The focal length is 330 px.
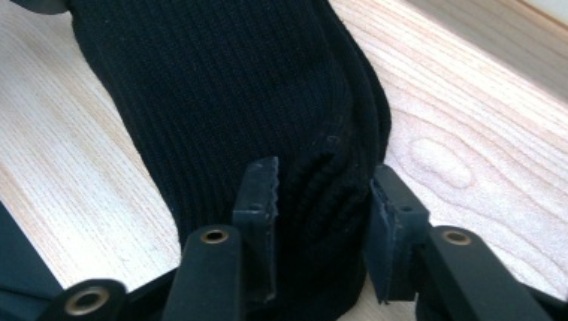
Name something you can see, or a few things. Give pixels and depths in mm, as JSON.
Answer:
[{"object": "cloth", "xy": [220, 82], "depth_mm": 96}]

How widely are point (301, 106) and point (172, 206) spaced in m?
0.049

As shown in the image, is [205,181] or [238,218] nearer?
[238,218]

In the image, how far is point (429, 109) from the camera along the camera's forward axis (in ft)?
0.393

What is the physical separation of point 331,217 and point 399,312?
4.6cm

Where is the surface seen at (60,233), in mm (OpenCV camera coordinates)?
(-91, 30, 132)

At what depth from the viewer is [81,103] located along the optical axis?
0.484 feet

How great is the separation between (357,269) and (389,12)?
103 mm

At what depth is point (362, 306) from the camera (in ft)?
0.318

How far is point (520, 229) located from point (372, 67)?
7.5cm

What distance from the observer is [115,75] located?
9.9 cm

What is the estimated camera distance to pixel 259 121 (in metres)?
0.097

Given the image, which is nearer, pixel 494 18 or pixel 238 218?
pixel 238 218

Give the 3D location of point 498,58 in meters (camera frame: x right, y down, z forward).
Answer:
(0.081, -0.038, 0.120)

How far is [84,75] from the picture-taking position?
15.1 centimetres

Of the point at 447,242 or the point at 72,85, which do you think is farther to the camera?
the point at 72,85

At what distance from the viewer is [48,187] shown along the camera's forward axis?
13.9cm

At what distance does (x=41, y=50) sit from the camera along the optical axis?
6.29 inches
